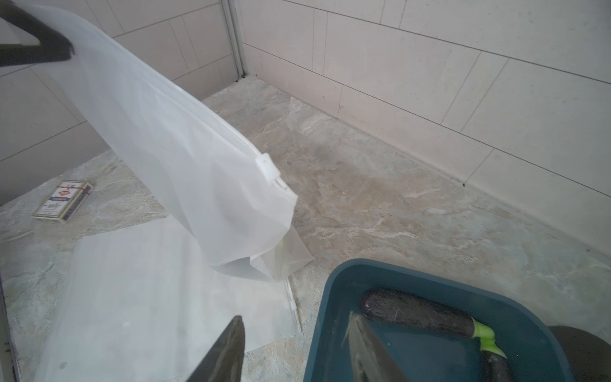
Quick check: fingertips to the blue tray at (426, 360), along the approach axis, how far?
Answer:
10.2 cm
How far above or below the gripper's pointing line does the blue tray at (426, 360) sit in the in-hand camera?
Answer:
20.7 cm down
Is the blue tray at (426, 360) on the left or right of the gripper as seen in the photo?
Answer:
right
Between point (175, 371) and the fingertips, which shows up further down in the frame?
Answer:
point (175, 371)
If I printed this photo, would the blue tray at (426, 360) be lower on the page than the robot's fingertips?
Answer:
yes
